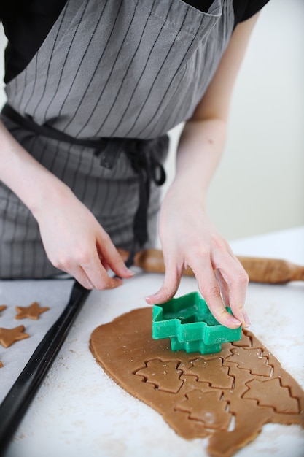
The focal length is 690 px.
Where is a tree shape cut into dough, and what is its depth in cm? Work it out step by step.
Location: (272, 396)
Edge pixels: (246, 384), (299, 409)
Apparent size = √((299 − 246)² + (409 − 384)²) = 59 px
Physical size ≈ 5.7 cm
Distance from the camera = focal length × physical size ÷ apparent size = 690 × 5.7 ÷ 59 = 66.7 cm
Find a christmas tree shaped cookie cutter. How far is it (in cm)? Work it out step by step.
Location: (191, 325)
Edge pixels: (153, 312), (238, 340)
Apparent size = √((238 − 153)² + (340 − 312)²) = 89 px
Physical size ≈ 9.5 cm
Distance from the camera = focal length × physical size ÷ apparent size = 690 × 9.5 ÷ 89 = 73.7 cm
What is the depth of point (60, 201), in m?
0.781
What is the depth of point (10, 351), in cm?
74.2
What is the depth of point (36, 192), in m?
0.790
